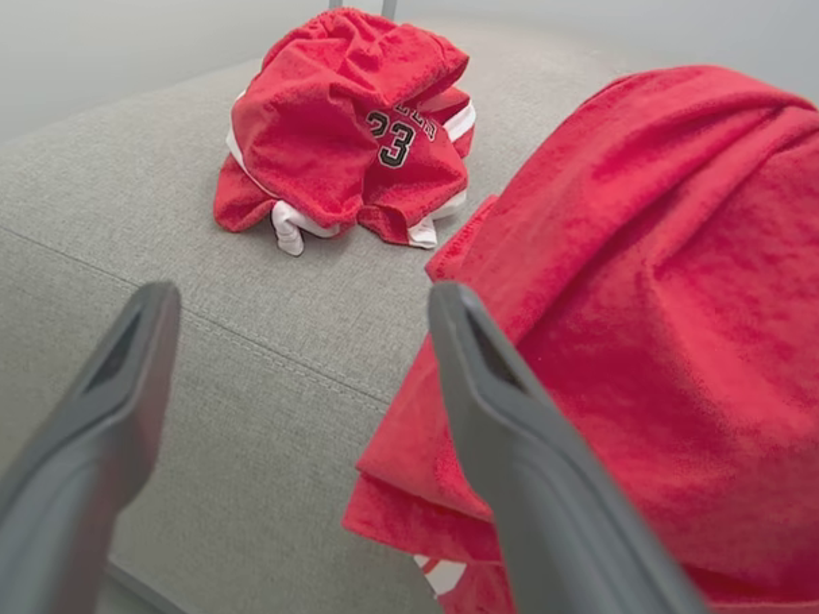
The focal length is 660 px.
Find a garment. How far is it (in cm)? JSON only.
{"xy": [354, 118], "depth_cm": 37.8}
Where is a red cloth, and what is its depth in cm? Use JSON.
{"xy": [688, 250], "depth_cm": 16.3}
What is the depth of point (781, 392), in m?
0.141
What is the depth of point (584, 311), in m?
0.164
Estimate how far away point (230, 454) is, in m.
0.355
